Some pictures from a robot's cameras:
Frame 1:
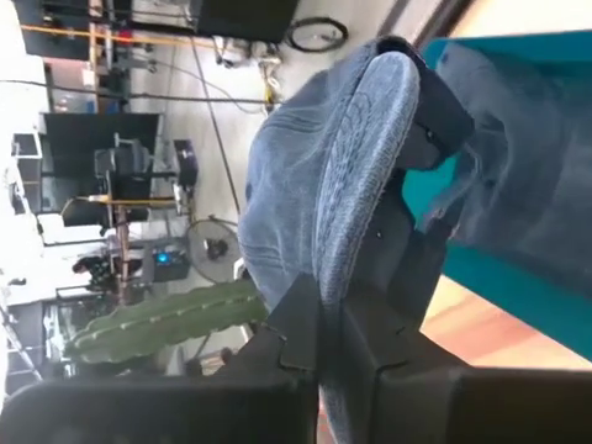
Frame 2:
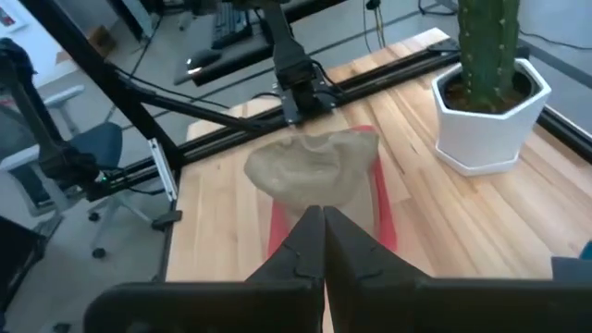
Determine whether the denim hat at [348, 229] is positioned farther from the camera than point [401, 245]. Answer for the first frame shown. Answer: no
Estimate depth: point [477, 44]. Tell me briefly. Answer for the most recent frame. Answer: Point [477, 44] sits about 371 mm away.
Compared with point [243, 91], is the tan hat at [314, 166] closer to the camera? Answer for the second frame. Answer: yes
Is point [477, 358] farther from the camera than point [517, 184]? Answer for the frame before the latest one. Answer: yes
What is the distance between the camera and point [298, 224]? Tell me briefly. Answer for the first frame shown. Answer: 117 mm from the camera.
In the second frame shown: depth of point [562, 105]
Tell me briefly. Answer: The camera is 1597 mm from point [562, 105].
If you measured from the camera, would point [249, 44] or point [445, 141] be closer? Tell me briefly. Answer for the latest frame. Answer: Point [445, 141] is closest.
